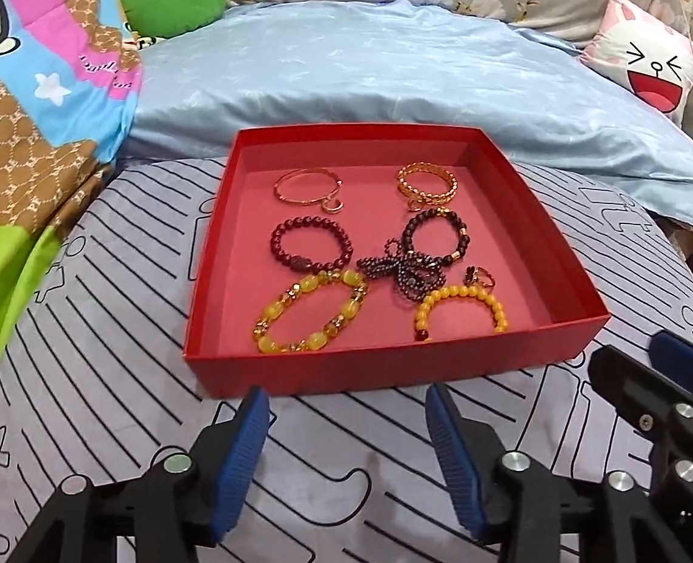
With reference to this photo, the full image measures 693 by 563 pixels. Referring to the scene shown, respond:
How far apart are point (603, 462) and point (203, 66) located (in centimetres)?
70.1

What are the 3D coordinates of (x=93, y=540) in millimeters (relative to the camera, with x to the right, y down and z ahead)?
(-51, 51, 48)

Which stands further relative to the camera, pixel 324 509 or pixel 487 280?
pixel 487 280

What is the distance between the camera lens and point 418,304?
0.821 feet

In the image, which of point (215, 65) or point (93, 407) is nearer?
point (93, 407)

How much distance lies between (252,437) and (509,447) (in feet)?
0.518

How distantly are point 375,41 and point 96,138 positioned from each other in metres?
0.541

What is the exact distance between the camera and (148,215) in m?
0.313

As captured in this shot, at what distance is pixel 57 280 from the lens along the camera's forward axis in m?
0.256

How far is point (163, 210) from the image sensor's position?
0.318 m

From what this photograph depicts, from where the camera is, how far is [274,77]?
45.4cm

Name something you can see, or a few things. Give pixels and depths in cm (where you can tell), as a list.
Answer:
- light blue quilt (405, 76): 48.0 cm
- dark red bead bracelet (308, 246)
- small gold ring (480, 276)
- red tray (394, 363): 18.3 cm
- black bead bracelet (436, 237)
- tangled dark bead string (401, 273)

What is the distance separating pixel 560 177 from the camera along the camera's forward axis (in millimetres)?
381

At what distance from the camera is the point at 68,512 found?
4.9 centimetres

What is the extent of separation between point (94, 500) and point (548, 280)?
0.284m

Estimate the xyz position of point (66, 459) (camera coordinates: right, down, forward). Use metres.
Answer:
(-0.173, 0.108, 0.162)

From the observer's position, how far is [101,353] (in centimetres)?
21.4

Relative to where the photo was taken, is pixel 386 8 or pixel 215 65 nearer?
pixel 215 65
